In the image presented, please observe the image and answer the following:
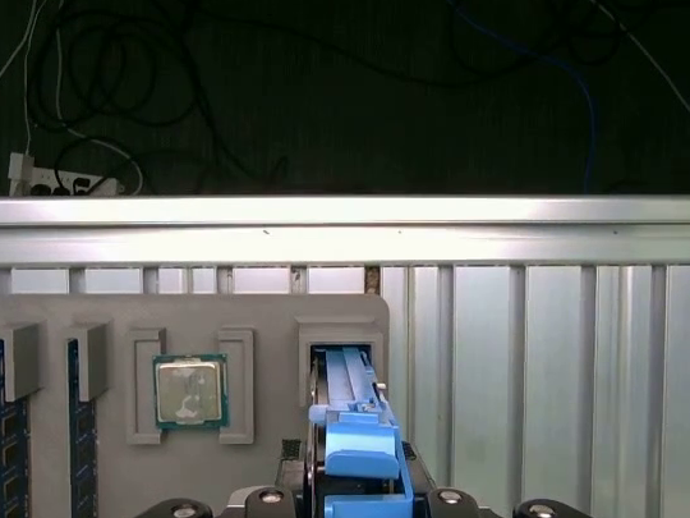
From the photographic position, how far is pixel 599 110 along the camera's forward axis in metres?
1.152

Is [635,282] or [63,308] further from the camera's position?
[635,282]

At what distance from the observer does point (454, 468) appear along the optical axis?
0.282 m

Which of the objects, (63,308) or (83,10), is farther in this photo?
(83,10)

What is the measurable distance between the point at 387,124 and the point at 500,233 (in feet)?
2.899

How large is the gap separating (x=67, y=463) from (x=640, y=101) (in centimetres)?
129.7

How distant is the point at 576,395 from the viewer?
28.6cm

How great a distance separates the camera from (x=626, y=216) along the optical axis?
0.928ft

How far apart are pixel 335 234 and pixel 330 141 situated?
87.1 centimetres

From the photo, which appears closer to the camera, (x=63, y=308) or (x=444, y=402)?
(x=63, y=308)

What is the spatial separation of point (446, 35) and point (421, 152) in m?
0.263

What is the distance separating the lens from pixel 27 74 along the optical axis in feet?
3.497

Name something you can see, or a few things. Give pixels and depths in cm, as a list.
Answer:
- disk (357, 429): 13.1 cm
- processor chip (189, 392): 24.9 cm
- grey holder tray (336, 335): 24.2 cm

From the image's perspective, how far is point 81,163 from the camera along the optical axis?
1.076 metres

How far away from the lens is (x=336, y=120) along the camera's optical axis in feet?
3.640

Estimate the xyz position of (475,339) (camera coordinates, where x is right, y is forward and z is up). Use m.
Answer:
(0.072, 0.281, -0.044)

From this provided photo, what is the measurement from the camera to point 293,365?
262 millimetres

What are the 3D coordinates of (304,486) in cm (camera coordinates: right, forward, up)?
(-1.0, 12.2, -5.6)
